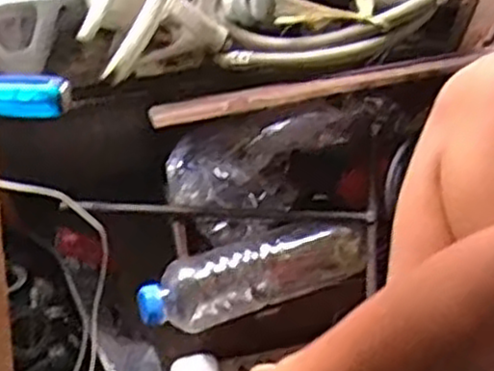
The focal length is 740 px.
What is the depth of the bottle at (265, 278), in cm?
66.0
